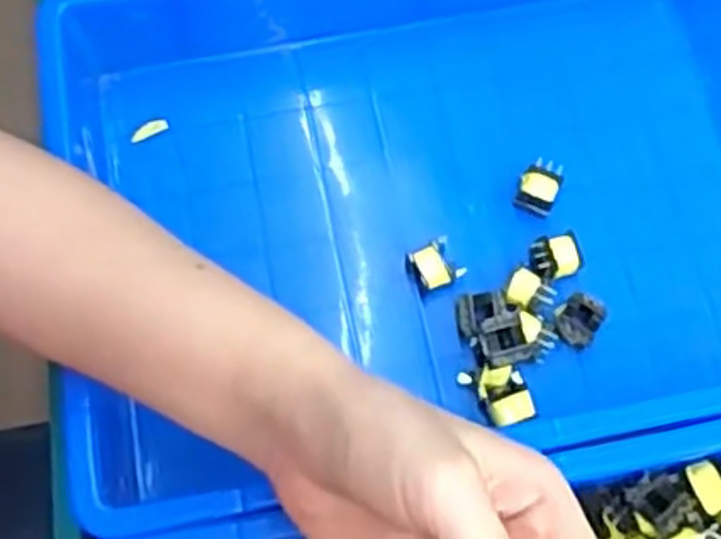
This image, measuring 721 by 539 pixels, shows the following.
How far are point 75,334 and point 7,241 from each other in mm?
41

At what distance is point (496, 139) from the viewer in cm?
48.9

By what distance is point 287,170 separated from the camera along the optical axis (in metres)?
0.476

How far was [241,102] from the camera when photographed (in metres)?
0.487

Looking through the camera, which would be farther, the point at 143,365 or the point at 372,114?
the point at 372,114

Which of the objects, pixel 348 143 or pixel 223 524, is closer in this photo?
pixel 223 524

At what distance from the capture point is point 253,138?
48.2 centimetres

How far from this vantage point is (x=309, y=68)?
0.494m

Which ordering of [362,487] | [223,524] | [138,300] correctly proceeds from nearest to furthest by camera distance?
1. [362,487]
2. [138,300]
3. [223,524]

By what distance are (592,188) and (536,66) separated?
0.233 ft

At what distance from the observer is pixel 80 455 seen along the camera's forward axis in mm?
379

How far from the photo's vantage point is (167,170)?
47.8cm

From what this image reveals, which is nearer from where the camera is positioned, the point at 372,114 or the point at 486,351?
the point at 486,351

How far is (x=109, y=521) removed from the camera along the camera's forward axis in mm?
371

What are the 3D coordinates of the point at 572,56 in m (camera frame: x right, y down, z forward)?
(0.112, -0.112, 0.504)

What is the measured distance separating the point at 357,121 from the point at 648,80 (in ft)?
0.516

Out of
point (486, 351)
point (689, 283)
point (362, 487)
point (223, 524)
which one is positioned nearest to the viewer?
point (362, 487)

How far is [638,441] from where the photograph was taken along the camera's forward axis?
381mm

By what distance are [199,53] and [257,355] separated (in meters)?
0.228

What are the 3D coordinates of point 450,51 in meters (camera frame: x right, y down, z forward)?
(0.047, -0.114, 0.498)

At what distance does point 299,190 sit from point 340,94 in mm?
58

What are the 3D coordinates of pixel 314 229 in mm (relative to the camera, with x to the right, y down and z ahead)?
(-22, -19, 464)

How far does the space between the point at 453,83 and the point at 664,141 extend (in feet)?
0.368
